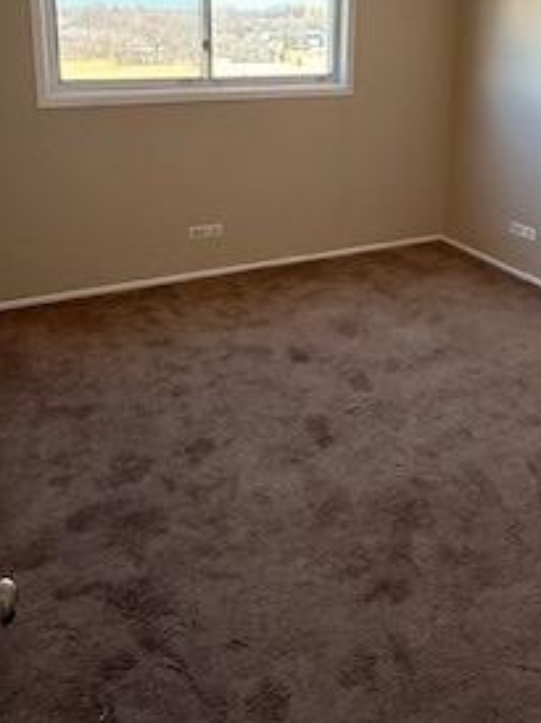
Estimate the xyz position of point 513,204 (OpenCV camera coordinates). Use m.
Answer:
(1.45, -0.94, 4.26)

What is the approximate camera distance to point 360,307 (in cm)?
399

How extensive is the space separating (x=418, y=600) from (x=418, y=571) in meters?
0.11

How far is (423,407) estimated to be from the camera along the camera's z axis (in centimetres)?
313

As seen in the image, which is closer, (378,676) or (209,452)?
(378,676)

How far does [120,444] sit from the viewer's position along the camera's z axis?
9.62ft

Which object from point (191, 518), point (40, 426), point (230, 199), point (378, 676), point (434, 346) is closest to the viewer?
point (378, 676)

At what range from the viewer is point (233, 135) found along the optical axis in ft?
13.4

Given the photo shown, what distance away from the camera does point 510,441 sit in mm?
2900

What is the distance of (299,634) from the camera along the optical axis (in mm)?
2158

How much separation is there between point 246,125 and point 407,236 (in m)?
1.41

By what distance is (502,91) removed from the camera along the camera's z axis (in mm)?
4098

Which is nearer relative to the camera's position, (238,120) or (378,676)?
(378,676)

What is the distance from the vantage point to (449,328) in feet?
12.4

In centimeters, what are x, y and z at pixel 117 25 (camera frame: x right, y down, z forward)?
(-81, -176, 363)

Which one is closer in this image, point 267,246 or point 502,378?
point 502,378

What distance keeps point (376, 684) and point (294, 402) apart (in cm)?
130

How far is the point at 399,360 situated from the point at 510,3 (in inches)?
86.2

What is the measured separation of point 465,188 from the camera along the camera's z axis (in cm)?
461

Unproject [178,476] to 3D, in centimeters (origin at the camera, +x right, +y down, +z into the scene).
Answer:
(-31, 36, 277)

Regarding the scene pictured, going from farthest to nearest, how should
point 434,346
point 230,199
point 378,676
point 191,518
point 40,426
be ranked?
point 230,199 > point 434,346 > point 40,426 > point 191,518 > point 378,676

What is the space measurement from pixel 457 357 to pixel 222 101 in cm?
188

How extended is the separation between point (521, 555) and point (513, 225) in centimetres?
246
